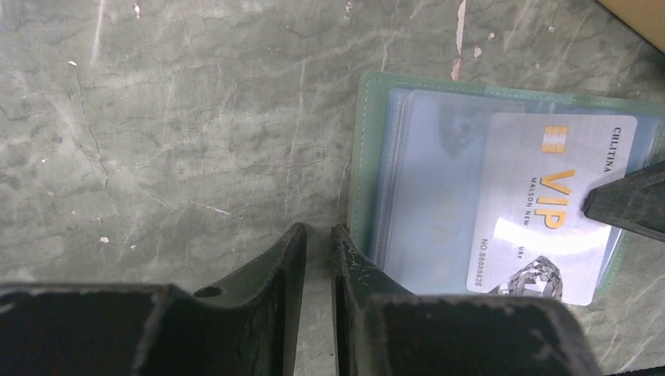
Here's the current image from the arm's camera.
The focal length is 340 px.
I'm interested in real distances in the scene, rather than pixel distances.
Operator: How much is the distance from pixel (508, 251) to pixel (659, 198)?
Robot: 0.057 m
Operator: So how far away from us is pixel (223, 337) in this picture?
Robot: 0.048 m
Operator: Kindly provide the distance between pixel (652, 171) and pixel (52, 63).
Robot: 0.224 m
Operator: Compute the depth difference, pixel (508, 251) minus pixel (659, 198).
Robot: 0.032 m
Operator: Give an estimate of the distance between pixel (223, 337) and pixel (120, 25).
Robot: 0.121 m
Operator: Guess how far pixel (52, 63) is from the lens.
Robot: 0.118 m
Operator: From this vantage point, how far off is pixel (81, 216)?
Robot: 0.134 m
